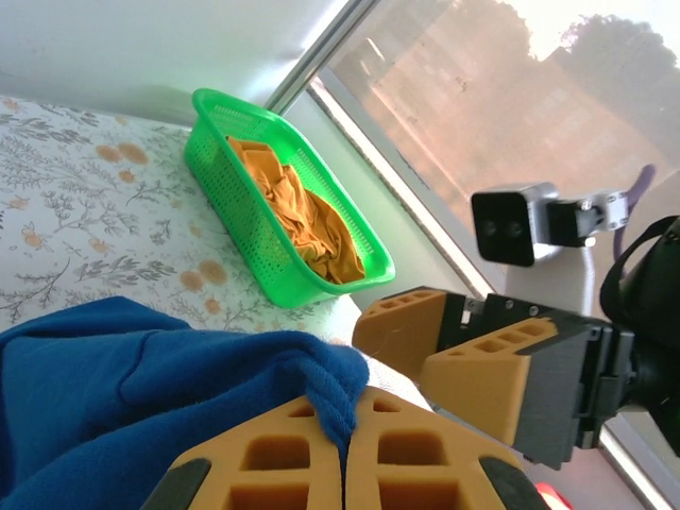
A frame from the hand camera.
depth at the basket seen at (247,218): 558 mm.
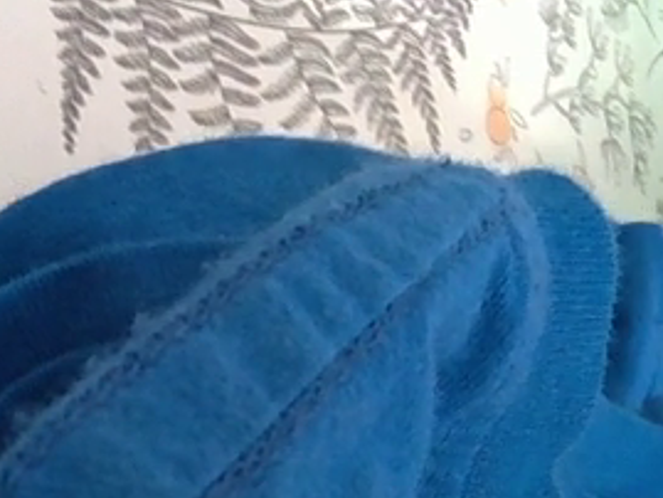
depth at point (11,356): 88 mm.
